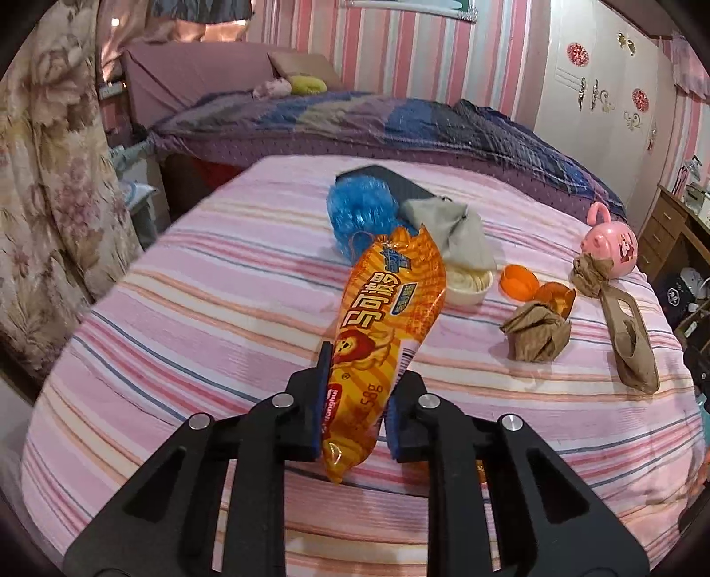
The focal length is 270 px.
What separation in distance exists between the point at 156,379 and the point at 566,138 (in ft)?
8.340

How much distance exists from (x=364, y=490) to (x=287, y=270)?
0.558 feet

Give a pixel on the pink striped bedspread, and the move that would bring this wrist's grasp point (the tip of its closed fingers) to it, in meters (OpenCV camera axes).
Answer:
(178,319), offset (-0.130, -0.007, 0.041)

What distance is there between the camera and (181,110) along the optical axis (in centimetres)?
106.9

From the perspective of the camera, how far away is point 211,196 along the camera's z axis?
0.313 metres

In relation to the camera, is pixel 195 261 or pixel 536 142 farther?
pixel 536 142

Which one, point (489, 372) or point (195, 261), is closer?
point (489, 372)

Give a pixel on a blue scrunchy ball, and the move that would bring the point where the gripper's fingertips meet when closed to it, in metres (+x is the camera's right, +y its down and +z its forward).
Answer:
(360,210), offset (0.004, -0.089, 0.072)

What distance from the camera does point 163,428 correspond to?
11.2 cm

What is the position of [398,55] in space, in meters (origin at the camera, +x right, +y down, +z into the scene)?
(0.416, -2.145, 1.914)

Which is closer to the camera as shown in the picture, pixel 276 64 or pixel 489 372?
pixel 489 372

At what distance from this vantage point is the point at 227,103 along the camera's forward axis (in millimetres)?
1056

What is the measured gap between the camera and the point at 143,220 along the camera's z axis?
46.6cm

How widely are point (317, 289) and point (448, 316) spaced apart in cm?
10.2

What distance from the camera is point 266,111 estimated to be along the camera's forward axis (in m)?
0.896

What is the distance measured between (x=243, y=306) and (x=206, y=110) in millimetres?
1295

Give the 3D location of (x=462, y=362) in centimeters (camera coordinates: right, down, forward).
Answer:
(7.2, 5.4, 16.9)

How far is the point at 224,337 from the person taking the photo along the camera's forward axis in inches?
6.57

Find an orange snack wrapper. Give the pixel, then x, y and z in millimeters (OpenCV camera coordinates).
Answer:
(391, 305), at (13, 8, 101)

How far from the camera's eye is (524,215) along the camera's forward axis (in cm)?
32.3

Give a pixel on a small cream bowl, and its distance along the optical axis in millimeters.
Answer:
[467,284], 214 millimeters

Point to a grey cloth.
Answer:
(457, 231)
